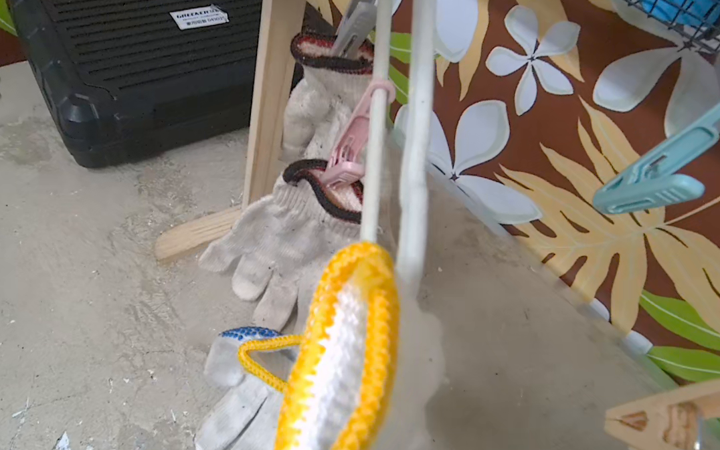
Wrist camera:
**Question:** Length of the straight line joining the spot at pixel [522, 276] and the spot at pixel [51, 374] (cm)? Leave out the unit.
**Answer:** 47.6

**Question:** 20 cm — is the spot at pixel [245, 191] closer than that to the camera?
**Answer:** no

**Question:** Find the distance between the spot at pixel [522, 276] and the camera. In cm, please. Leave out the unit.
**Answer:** 53.0

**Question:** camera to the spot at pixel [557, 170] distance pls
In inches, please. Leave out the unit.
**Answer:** 20.8

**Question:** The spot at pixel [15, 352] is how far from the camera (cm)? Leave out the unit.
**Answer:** 33.1

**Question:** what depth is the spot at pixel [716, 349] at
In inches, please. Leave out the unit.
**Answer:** 19.0

